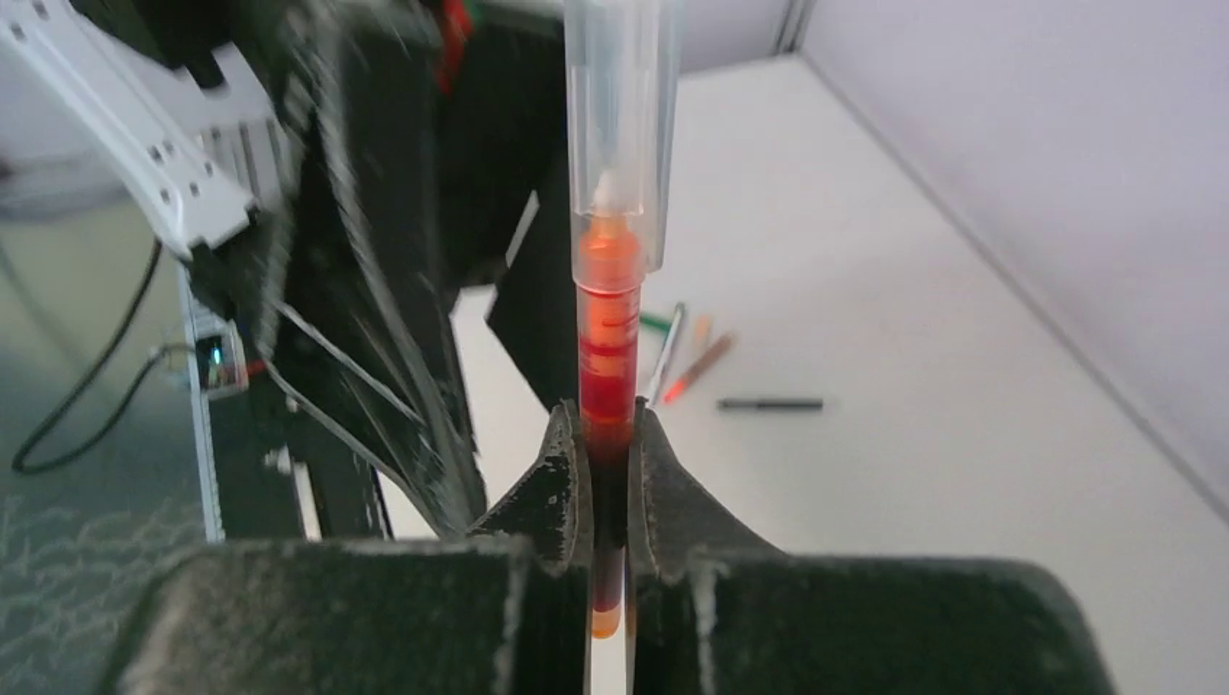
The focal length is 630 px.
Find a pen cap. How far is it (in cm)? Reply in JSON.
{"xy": [621, 32], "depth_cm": 7.5}
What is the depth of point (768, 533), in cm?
53.4
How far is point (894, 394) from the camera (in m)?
0.62
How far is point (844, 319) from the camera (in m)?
0.67
